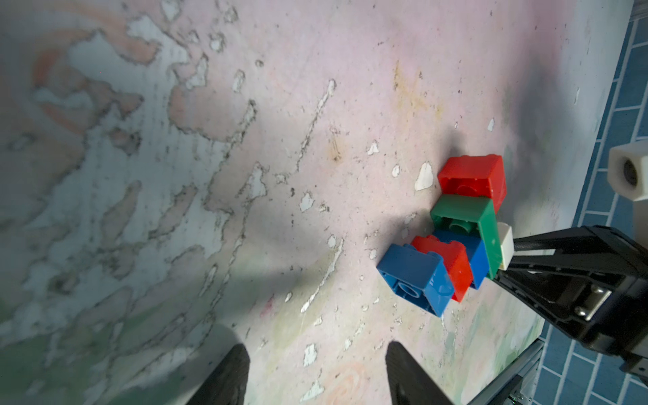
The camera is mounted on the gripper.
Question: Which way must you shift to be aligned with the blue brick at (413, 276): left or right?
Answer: right

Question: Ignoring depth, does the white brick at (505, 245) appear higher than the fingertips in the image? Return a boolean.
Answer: true

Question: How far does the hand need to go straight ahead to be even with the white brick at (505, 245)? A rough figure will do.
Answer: 0.07 metres

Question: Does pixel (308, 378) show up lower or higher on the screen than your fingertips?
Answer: lower

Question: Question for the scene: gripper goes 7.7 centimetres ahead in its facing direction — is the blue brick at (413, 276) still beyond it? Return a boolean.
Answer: false

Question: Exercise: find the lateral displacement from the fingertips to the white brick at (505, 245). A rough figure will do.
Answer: right: 0.14 metres

